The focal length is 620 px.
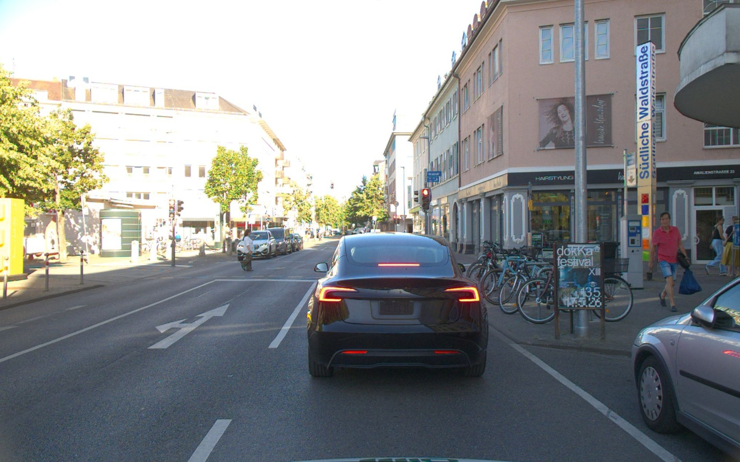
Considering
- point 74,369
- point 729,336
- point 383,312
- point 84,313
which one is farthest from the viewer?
point 84,313

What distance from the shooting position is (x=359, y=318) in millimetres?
5777

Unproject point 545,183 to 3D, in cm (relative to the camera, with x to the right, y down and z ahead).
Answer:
(733, -183, 2686)

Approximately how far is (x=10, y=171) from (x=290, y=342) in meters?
16.5

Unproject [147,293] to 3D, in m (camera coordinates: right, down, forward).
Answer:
(-5.91, 1.63, 16.08)

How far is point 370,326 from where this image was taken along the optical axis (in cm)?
555

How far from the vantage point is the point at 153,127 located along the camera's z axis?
261ft

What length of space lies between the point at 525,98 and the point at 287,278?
13884 mm

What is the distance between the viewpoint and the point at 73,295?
54.6 ft

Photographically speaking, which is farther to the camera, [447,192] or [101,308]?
[447,192]

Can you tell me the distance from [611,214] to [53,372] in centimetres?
2370

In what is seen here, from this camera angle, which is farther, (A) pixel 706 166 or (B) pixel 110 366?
(A) pixel 706 166

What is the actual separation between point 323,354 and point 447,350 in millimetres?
1143

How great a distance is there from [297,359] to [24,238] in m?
16.0

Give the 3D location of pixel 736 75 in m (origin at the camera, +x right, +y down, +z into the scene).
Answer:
(5.55, -2.23, 9.58)

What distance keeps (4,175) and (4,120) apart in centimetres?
178

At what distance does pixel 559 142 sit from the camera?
2678 cm

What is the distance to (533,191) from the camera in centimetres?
2735

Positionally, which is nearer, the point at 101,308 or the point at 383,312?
the point at 383,312

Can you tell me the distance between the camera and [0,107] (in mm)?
20170

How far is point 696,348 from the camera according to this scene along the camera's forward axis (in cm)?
424

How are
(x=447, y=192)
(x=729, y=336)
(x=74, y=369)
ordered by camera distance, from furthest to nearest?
(x=447, y=192) → (x=74, y=369) → (x=729, y=336)

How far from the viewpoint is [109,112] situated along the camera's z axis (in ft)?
253
